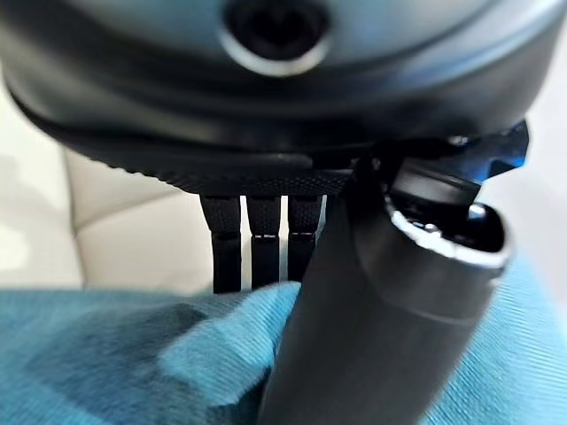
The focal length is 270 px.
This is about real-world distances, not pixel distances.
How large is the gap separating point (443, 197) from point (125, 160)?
0.074 meters

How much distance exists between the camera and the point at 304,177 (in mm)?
76

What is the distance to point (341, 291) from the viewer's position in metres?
0.061

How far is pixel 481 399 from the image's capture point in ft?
0.243

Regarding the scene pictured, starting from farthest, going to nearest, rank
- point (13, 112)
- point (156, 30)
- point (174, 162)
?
1. point (13, 112)
2. point (174, 162)
3. point (156, 30)

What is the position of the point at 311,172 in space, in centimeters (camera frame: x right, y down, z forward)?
(0.4, -1.4, 7.1)

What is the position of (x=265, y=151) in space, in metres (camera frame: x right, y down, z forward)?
(-0.007, -0.016, 0.061)

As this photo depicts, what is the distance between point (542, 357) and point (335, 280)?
0.076 meters

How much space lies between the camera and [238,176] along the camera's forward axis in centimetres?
7.2

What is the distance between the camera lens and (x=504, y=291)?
0.092 m

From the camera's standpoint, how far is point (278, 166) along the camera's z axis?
0.067 meters

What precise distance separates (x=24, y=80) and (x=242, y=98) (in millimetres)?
44

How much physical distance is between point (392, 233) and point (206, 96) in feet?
0.146

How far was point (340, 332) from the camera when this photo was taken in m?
0.062

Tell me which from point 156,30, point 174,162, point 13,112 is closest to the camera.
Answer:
point 156,30

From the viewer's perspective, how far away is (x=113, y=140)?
0.198ft

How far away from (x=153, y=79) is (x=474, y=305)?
7.5 cm

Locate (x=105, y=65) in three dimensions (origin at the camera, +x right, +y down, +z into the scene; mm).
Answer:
(-34, -28, 48)

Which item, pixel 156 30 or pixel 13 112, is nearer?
pixel 156 30

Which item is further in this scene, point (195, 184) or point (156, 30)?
point (195, 184)

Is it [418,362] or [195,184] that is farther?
[195,184]

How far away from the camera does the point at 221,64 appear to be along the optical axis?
4.8 cm
